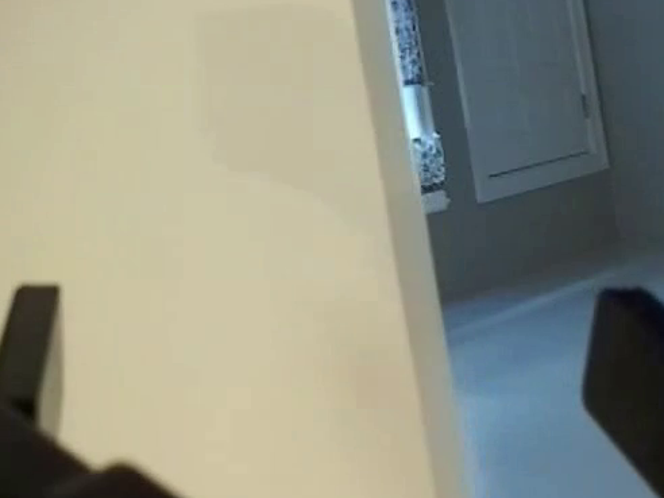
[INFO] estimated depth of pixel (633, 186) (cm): 479
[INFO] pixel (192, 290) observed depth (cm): 26
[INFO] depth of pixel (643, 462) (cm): 16
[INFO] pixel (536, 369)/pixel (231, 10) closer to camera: pixel (231, 10)
